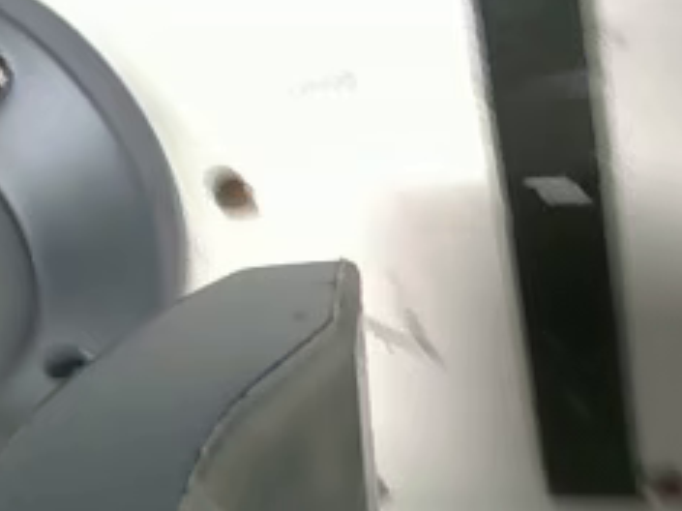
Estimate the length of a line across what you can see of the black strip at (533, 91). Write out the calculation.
True span ≈ 1.9 cm
Opposite edges: (488, 98), (597, 82)
Span in pixels = sqrt((597 - 488)^2 + (98 - 82)^2) = 110 px
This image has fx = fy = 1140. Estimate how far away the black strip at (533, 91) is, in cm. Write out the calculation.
Depth = focal length * true span / span in pixels = 1140 * 1.9 / 110 = 19.7 cm
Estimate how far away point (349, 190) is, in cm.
21.3
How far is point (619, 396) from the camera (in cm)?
21.9
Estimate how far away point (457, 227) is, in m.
0.211
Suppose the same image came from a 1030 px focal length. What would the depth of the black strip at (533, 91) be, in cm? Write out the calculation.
Depth = focal length * true span / span in pixels = 1030 * 1.9 / 110 = 17.8 cm
